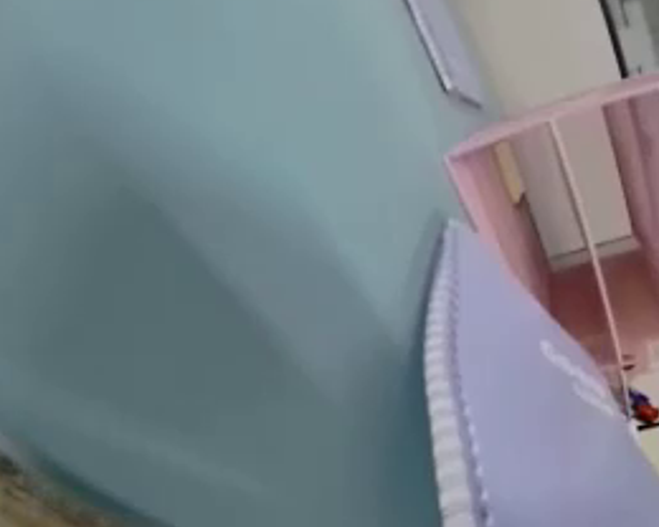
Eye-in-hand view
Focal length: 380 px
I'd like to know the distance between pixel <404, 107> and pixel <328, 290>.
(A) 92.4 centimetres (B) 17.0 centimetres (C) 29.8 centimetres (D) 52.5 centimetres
B

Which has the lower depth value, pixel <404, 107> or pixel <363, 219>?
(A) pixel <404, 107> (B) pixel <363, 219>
B

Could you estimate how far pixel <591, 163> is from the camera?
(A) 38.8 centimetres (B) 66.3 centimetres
B

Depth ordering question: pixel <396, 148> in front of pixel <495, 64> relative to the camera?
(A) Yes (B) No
A

